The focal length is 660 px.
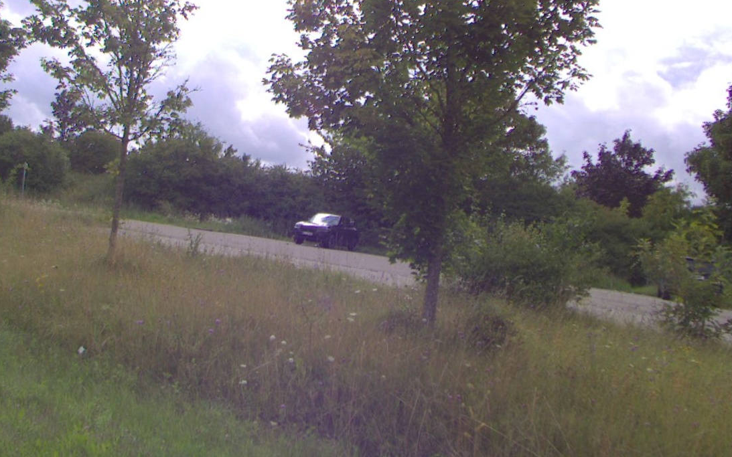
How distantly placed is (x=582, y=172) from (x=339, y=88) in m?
39.9

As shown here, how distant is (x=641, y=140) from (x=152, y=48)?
38.1m

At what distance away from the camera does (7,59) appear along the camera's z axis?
56.7 feet

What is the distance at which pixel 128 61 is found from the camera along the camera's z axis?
1242cm

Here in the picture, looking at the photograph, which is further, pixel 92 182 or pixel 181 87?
pixel 92 182

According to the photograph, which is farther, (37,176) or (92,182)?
(92,182)

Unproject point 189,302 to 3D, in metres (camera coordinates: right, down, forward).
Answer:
(-2.42, 0.96, 8.80)

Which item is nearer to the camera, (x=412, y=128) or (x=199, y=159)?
(x=412, y=128)

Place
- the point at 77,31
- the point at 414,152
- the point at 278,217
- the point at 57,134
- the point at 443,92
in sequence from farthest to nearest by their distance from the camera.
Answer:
the point at 57,134 > the point at 278,217 > the point at 77,31 > the point at 443,92 > the point at 414,152

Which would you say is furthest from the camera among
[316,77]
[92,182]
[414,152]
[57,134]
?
[57,134]

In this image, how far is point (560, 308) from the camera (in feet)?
40.1

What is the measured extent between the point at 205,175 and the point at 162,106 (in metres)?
28.5

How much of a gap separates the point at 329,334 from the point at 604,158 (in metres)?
39.4

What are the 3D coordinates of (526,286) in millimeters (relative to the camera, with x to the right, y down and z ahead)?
(2829, 1007, 12277)

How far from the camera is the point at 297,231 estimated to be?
30653mm

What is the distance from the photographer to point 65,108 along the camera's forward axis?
165 ft

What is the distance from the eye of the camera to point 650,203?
37335 millimetres

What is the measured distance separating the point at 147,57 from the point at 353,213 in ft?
90.9

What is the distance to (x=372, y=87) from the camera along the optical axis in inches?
295

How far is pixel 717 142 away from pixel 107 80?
32.1 meters

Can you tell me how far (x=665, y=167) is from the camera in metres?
43.3

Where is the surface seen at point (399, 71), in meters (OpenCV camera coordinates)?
(0.35, -1.67, 7.33)

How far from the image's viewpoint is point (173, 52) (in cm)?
1118
